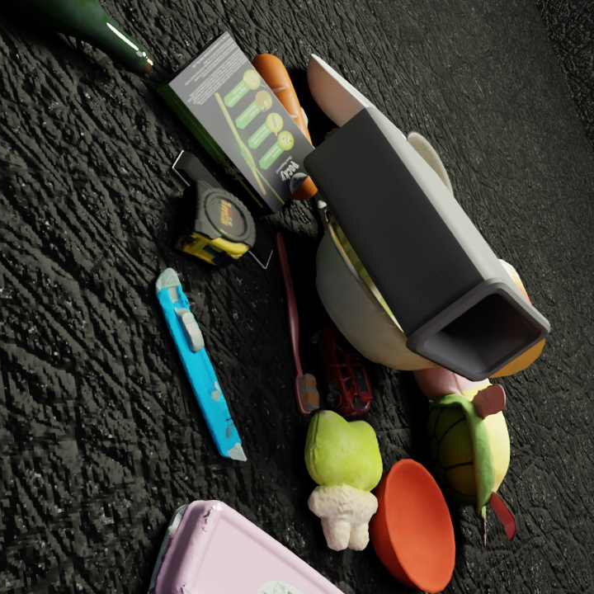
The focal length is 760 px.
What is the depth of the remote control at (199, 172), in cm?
67.2
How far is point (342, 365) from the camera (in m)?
0.700
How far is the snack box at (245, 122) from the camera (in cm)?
69.8
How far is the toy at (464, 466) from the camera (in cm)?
82.6
